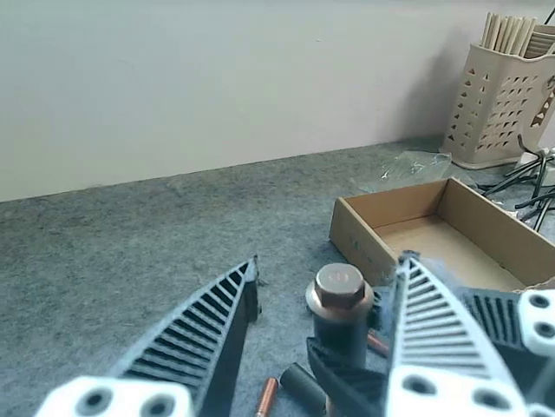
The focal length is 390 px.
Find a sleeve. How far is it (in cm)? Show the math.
Location: (339, 334)
Edges: (332, 350), (344, 263)
Apparent size = √((344 − 332)² + (350 − 263)²) = 88 px
Physical size ≈ 2.8 cm
Depth = focal length × physical size ÷ apparent size = 390 × 2.8 ÷ 88 = 12.4 cm
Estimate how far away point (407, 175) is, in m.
0.53
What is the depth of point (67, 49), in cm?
38.0
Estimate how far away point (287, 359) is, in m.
0.29
